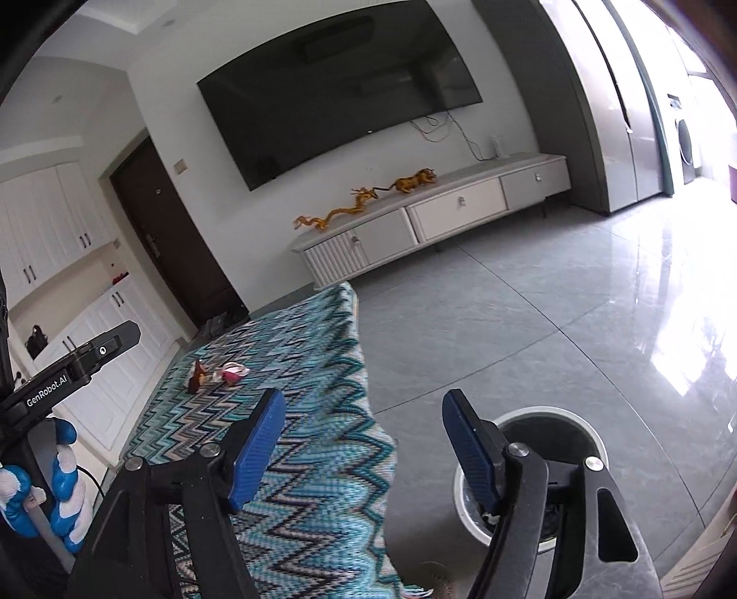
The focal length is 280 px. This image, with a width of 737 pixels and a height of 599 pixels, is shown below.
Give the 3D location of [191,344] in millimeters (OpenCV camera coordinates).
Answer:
(-1629, 223, 2327)

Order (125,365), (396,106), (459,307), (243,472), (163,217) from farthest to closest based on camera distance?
(163,217) > (125,365) > (396,106) > (459,307) > (243,472)

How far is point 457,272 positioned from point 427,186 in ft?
1.703

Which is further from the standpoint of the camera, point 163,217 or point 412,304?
point 163,217

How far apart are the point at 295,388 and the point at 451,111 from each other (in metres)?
1.851

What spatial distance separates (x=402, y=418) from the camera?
83.9cm

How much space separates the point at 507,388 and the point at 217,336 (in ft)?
7.048

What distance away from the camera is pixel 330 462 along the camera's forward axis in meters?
0.250

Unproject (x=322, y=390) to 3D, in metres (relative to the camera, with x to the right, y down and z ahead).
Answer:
(-0.052, 0.089, 0.349)

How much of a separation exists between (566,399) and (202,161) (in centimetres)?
214.1

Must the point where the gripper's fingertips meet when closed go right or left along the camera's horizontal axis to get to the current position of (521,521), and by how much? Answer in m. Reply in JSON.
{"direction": "right", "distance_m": 0.036}

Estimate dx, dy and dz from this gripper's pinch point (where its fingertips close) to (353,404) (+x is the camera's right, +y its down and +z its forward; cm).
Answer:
(-1.3, 5.7, 18.2)

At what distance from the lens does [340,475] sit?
0.235 meters

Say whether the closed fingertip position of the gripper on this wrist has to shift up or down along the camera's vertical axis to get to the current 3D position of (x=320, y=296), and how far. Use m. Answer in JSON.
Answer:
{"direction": "up", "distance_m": 0.085}

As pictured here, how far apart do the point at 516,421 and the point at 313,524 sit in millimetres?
373

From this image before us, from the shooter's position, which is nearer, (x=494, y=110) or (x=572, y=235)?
(x=572, y=235)

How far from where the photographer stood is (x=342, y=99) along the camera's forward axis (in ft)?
4.148

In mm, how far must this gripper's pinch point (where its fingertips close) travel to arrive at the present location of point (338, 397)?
201

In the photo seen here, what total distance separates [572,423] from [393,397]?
630 millimetres

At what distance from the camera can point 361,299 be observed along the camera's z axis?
1561 mm

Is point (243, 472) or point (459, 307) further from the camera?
point (459, 307)

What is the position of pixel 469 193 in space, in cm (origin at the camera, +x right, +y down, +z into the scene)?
(58.3, -70.6, 139.1)

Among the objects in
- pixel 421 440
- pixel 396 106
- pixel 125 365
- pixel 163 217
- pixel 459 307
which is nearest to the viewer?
pixel 421 440

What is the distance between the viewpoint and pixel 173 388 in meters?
0.561

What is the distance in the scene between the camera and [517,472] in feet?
0.210

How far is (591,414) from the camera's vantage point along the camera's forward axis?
0.546 meters

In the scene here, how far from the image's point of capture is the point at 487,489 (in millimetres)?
65
